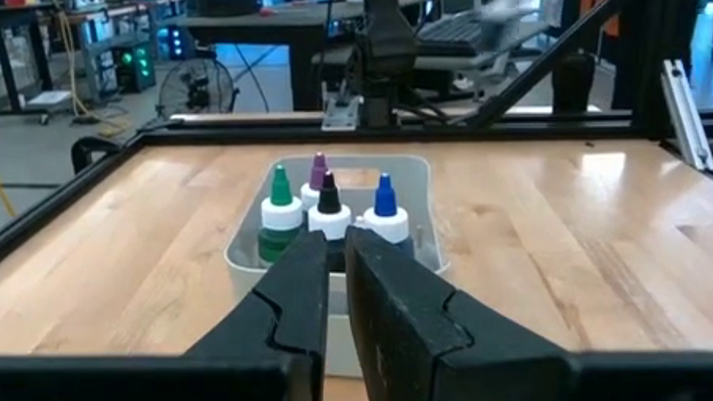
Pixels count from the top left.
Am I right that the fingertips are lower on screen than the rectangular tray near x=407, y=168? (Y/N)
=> Y.
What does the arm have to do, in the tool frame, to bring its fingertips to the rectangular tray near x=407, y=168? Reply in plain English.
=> Go 10.8 cm to the right, 12.5 cm down and 35.9 cm forward.
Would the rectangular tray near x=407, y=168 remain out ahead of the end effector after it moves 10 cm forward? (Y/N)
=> Y
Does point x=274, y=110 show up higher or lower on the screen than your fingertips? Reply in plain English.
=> In the frame, point x=274, y=110 appears higher than the fingertips.
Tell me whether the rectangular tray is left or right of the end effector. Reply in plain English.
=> Confirmed: right.
